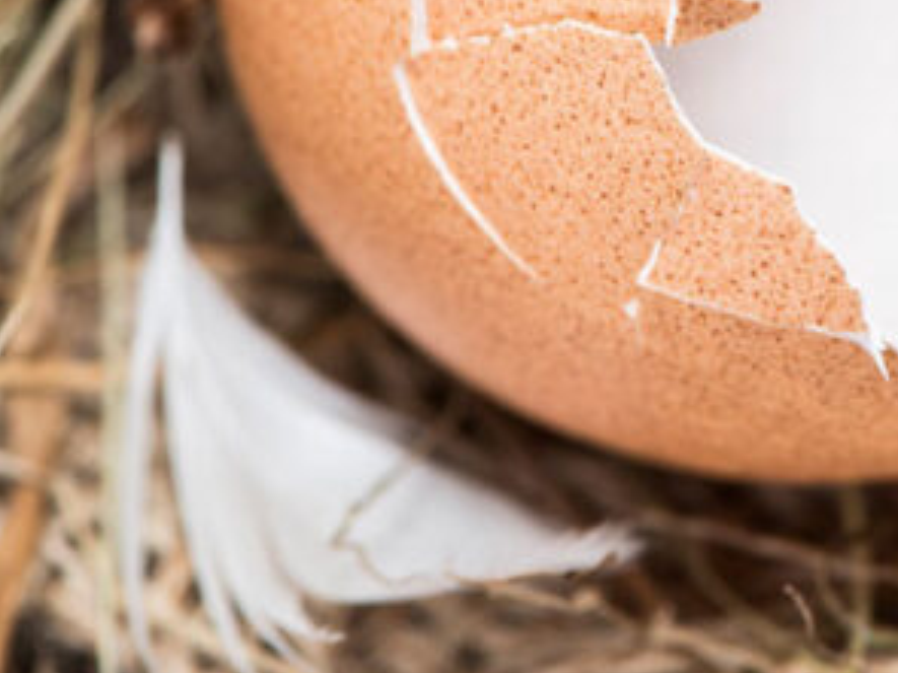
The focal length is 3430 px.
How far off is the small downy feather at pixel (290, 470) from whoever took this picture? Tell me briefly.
Maybe 132mm.
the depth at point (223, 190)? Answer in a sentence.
The depth is 143mm.
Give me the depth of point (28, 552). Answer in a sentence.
I'd say 135mm.
